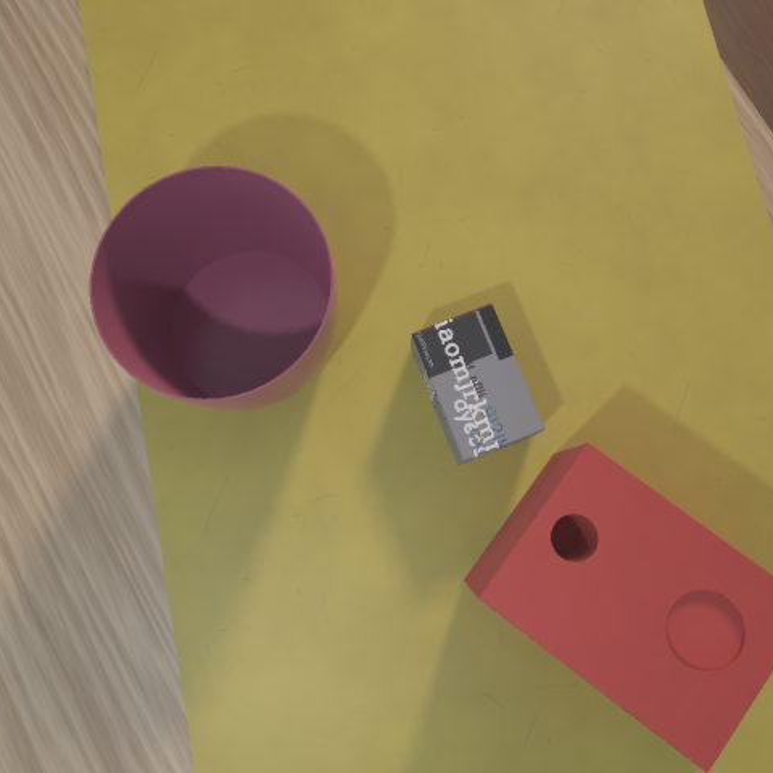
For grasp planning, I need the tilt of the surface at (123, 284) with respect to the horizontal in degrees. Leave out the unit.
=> 87
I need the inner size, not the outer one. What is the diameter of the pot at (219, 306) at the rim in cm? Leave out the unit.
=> 11.0
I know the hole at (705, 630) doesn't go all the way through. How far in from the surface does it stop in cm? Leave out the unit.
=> 0.3
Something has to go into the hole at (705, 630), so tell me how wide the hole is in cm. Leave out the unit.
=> 3.5
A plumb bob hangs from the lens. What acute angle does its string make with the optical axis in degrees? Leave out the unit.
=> 9
